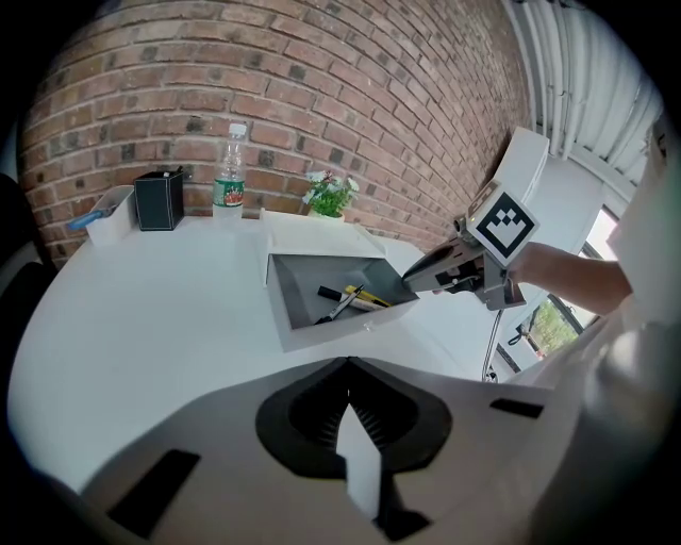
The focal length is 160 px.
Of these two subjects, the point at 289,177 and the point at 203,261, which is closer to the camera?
the point at 203,261

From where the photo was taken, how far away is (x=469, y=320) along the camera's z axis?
41.3 cm

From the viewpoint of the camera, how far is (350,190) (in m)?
0.374

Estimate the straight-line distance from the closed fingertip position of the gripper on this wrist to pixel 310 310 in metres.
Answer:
0.139

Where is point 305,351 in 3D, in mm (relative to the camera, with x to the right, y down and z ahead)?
(-48, 97, 189)

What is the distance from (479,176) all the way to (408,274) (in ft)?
3.999

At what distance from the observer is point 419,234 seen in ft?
3.011

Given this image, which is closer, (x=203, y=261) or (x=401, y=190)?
(x=203, y=261)

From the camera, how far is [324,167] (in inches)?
16.82

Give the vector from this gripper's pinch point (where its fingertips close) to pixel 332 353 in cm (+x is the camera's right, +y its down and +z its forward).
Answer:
(-2.3, 5.1, 9.1)

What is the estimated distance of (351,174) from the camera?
48.1 cm

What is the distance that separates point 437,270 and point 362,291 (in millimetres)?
143

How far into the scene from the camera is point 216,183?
0.245 m

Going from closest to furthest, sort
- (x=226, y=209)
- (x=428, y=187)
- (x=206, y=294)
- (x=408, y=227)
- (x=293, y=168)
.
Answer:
(x=206, y=294) < (x=226, y=209) < (x=293, y=168) < (x=428, y=187) < (x=408, y=227)

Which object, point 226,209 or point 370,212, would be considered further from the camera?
point 370,212

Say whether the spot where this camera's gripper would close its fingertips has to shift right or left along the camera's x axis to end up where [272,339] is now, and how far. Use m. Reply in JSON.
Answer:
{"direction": "left", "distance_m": 0.097}

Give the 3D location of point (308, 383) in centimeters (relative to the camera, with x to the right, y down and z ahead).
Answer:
(-1.7, 5.2, 6.8)

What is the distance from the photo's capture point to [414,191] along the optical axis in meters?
0.656

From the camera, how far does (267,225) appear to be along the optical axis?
23.9 cm

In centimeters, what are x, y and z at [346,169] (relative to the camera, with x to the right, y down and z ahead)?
(0.9, -34.0, 46.3)

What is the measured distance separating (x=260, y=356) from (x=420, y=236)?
3.367 feet

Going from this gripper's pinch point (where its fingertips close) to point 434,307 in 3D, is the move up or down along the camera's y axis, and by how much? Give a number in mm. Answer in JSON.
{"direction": "down", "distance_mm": 32}

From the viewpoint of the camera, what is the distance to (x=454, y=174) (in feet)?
2.283

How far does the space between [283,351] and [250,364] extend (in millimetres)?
42

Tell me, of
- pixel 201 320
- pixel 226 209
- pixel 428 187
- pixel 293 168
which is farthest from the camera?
pixel 428 187

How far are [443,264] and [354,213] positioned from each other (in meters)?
0.471

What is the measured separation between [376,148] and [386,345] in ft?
1.896
